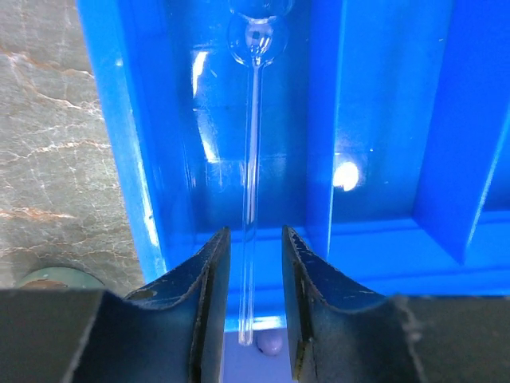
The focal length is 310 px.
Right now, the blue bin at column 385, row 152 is 5 in from the gripper tips.
